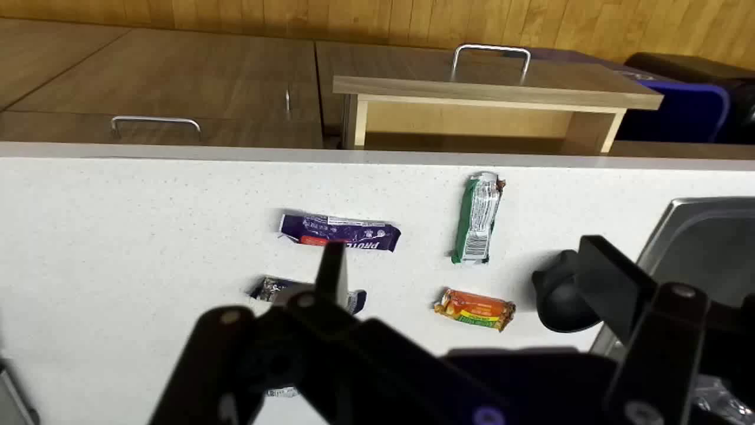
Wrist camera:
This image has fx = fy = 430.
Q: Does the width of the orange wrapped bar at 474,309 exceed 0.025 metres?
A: Yes.
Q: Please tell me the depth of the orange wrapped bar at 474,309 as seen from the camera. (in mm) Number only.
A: 631
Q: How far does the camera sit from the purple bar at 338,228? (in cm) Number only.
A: 52.0
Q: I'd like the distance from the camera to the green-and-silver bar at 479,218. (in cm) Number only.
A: 53.5
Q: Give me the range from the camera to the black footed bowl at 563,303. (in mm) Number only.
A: 604
